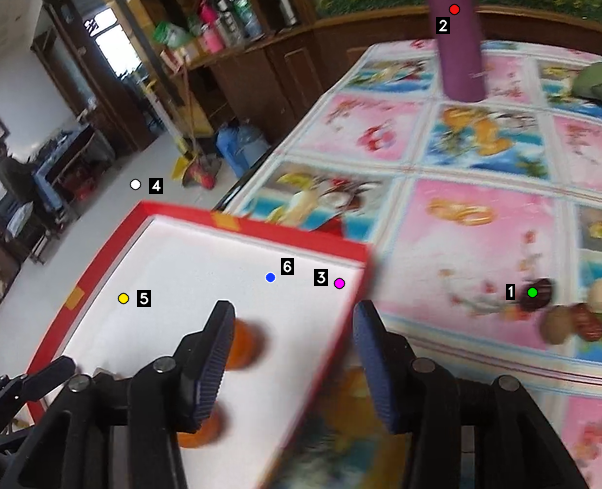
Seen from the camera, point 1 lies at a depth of 13 centimetres.
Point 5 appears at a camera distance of 25 centimetres.
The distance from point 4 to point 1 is 300 centimetres.
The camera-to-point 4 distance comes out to 252 centimetres.
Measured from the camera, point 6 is 22 centimetres away.
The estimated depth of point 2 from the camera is 21 centimetres.
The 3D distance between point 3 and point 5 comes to 20 centimetres.
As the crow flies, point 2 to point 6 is 33 centimetres.
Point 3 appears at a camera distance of 20 centimetres.
